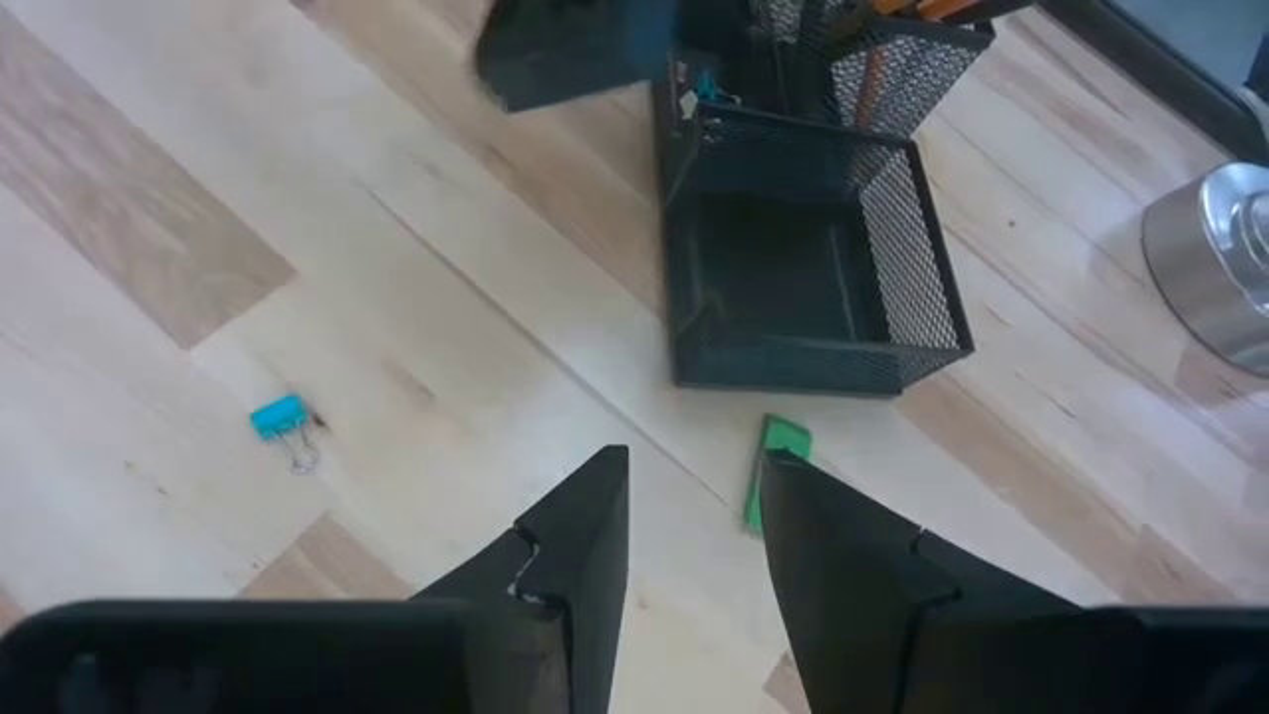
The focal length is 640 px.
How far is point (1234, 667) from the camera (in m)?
0.035
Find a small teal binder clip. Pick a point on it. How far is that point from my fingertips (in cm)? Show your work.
Where the fingertips would meet: pixel (698, 470), depth ~ 10.9 cm
Small teal binder clip: pixel (280, 419), depth ~ 21.5 cm
Forward = object depth - fingertip depth = 21.5 - 10.9 = 10.6 cm
Right of the fingertips ~ -13.0 cm
Down from the fingertips ~ 0.1 cm
Distance = sqrt(forward**2 + right**2 + down**2) = sqrt(10.6**2 + (-13.0)**2 + 0.1**2) = 16.8 cm
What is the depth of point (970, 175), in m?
0.362
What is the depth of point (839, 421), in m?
0.276
